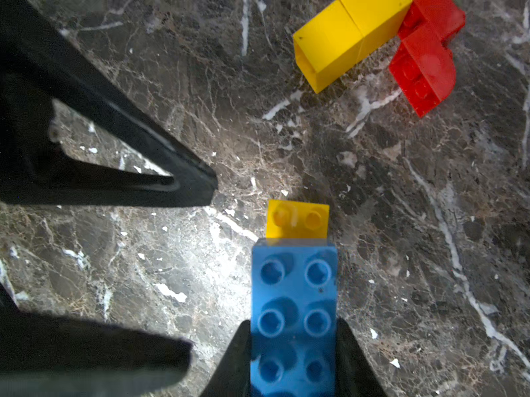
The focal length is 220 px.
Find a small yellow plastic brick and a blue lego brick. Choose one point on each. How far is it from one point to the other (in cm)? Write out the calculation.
Small yellow plastic brick: at (295, 219), depth ~ 11.4 cm
Blue lego brick: at (293, 273), depth ~ 8.0 cm
Offset in the image plane ~ 1.6 cm
Depth offset = 11.4 - 8.0 = 3.4 cm
Total distance = sqrt(offset in the image plane**2 + depth offset**2) = sqrt(1.6**2 + 3.4**2) = 3.8 cm
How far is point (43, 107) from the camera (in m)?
0.07
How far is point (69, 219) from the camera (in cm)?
21.5
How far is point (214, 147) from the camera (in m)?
0.20
